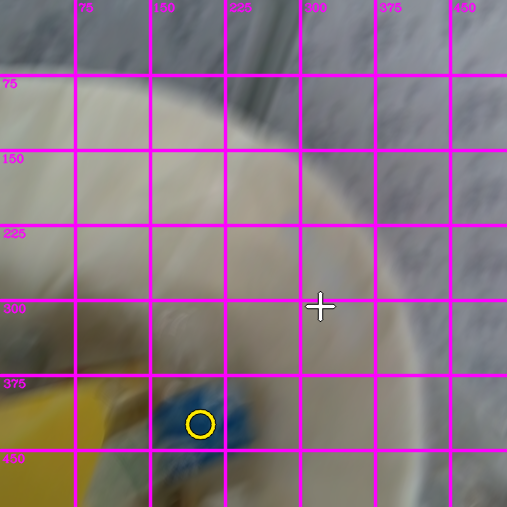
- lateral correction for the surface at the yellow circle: left
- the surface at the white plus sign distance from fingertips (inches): 6.2
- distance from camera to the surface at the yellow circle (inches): 10.5
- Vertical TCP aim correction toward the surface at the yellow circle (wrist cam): down
